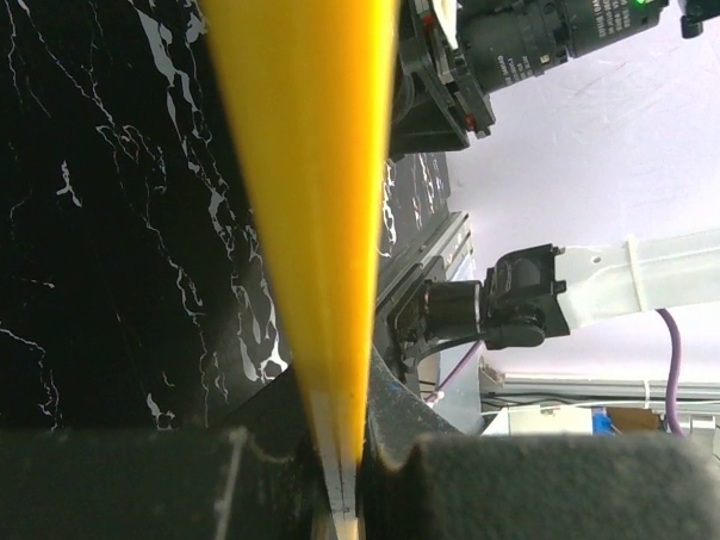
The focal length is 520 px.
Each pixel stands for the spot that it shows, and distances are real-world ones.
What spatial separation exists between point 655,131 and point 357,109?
0.770 m

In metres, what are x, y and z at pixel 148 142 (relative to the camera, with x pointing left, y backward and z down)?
(0.090, -0.217, -0.054)

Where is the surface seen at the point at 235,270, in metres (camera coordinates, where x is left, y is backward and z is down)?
(0.065, -0.267, 0.000)

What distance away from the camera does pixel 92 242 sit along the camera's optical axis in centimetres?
18.7

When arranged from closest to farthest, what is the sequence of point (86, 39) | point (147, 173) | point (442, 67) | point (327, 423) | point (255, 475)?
point (255, 475)
point (327, 423)
point (86, 39)
point (147, 173)
point (442, 67)

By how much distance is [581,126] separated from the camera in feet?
2.328

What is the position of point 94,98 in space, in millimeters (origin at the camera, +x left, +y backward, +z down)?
(100, -193, -65)

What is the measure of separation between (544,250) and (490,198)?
1.010ft

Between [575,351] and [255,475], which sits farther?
[575,351]

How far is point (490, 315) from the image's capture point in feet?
1.628

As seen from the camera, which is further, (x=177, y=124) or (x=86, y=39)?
(x=177, y=124)

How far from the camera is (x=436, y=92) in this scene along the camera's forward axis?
32.0cm

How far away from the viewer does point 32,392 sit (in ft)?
0.533

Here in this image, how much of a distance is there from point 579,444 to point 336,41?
0.102 feet

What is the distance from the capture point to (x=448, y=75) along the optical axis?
30.4cm

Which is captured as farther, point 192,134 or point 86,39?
point 192,134

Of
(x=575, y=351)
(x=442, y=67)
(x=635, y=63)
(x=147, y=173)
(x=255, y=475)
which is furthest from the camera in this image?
(x=575, y=351)

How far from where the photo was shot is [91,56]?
0.192 meters

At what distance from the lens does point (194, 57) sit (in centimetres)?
24.8

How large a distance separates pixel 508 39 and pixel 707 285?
0.886ft

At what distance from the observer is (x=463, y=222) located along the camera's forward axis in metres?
0.778

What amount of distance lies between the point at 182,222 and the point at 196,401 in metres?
0.082

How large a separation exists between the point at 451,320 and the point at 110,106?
392mm
